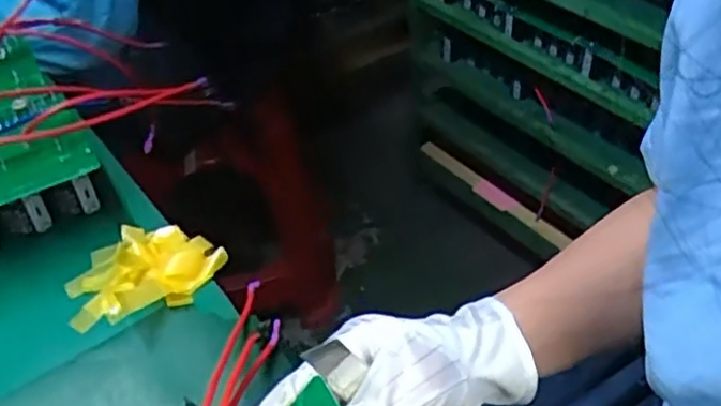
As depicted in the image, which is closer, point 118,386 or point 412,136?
point 118,386

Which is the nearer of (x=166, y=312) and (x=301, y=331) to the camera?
(x=166, y=312)

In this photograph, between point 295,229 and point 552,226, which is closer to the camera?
point 552,226

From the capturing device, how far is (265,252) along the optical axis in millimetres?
1371

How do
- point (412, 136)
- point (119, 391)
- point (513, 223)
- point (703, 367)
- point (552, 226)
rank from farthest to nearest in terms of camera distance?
1. point (412, 136)
2. point (513, 223)
3. point (552, 226)
4. point (119, 391)
5. point (703, 367)

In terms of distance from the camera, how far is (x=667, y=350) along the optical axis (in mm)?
350

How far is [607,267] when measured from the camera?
1.433ft

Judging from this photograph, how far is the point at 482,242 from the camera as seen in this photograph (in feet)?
4.478

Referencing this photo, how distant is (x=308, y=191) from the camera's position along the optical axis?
137.2 centimetres

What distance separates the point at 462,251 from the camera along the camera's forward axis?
54.27 inches

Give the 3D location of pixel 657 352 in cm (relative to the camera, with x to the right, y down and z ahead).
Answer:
(14.7, 7.4, 36.0)

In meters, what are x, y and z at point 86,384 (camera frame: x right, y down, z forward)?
(-0.157, 0.104, 0.436)

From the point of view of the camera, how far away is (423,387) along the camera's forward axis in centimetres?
36.5

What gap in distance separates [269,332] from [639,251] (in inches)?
9.03

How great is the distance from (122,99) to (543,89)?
0.824 metres

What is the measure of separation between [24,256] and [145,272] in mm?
101

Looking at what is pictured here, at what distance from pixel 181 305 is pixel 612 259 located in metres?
0.266

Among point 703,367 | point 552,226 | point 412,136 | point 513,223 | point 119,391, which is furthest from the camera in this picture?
point 412,136

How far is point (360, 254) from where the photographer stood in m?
1.453

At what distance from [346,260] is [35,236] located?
941 mm

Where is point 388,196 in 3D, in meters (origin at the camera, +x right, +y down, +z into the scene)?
(0.058, -0.014, 1.527)

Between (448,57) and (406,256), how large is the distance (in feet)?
1.269

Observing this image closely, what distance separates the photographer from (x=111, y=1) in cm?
68.9
